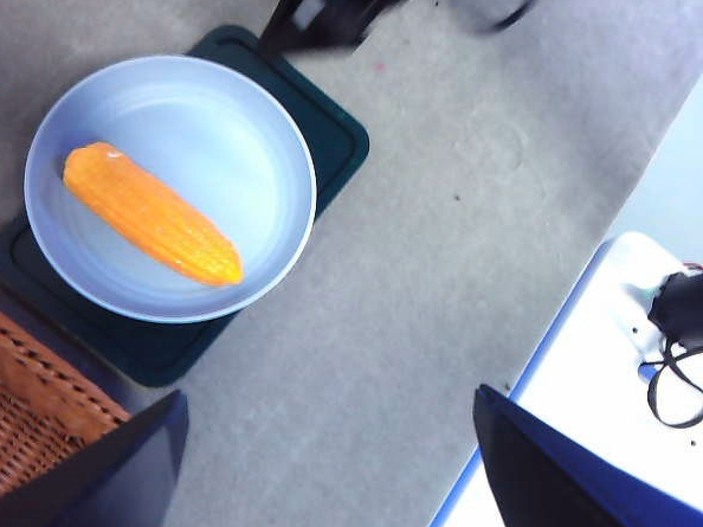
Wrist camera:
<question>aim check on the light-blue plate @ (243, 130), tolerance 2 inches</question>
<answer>Nope.</answer>
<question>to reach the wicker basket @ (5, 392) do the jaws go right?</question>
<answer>Nope.</answer>
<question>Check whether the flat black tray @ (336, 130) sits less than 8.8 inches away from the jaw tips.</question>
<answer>Nope.</answer>
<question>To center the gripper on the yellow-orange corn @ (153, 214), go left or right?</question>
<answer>left</answer>
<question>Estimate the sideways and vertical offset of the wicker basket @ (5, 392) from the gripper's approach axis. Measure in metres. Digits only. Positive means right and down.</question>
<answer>(-0.218, 0.128)</answer>
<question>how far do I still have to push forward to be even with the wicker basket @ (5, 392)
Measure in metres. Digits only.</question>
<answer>0.202</answer>
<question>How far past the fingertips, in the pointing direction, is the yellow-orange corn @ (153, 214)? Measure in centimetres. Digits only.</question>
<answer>25.4</answer>
